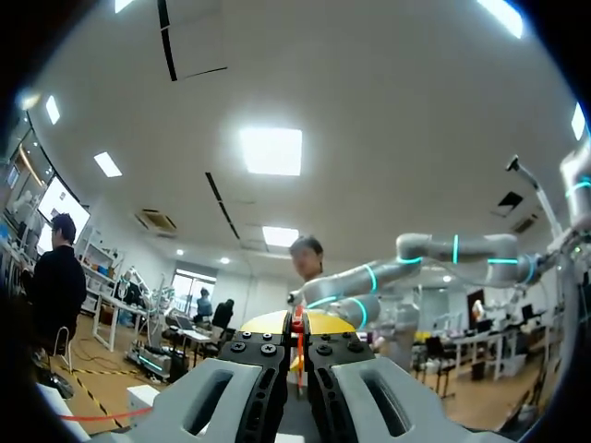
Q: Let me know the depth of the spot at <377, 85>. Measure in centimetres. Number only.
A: 114.1
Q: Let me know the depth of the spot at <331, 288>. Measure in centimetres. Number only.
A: 62.7
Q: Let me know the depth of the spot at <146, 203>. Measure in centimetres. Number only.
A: 283.4
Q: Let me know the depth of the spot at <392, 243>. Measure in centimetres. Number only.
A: 316.8
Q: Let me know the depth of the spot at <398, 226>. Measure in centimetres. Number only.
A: 274.6
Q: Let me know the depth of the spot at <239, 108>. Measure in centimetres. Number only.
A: 145.8
